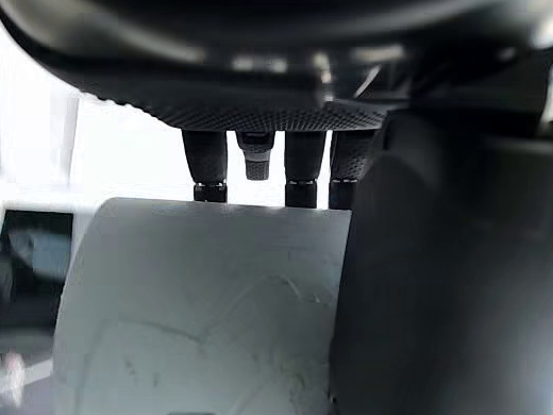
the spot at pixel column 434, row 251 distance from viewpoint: 0.04 m.
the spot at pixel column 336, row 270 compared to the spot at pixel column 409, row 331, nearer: The spot at pixel column 409, row 331.
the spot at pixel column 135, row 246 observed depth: 0.08 m.
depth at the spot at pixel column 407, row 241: 0.05 m.
